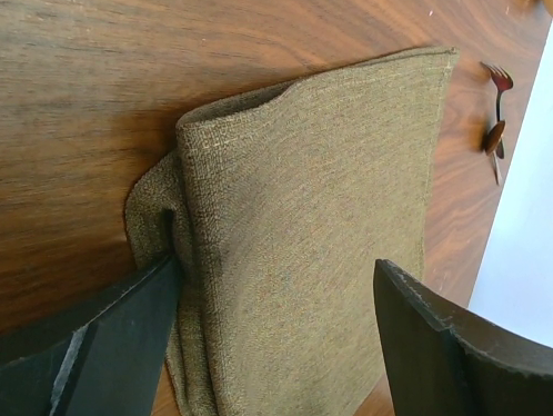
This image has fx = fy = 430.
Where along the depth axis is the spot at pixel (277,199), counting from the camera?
The depth is 18.1 centimetres.
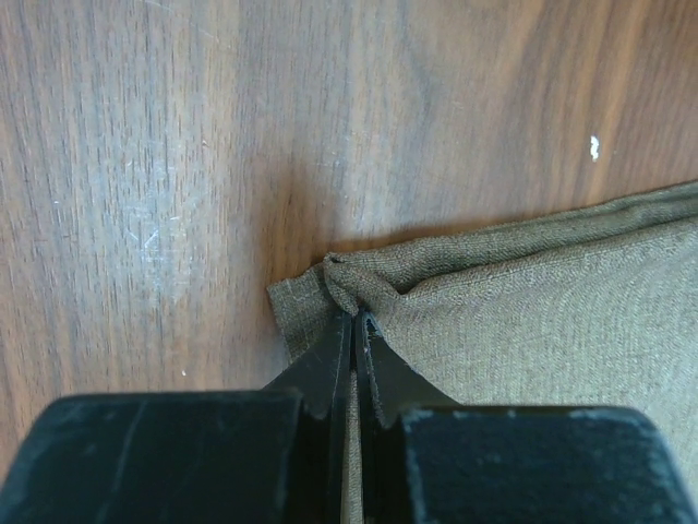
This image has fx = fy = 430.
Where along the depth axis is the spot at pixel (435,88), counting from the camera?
The depth is 13.5 centimetres.
